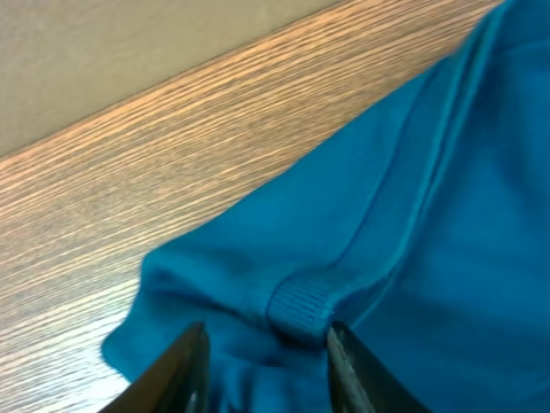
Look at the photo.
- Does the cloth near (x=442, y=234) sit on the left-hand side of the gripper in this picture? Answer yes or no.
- no
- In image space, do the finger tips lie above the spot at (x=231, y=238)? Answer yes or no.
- No.
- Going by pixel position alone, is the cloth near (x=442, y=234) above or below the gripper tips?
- Above.
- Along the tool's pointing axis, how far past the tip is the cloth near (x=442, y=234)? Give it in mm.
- 42 mm forward.
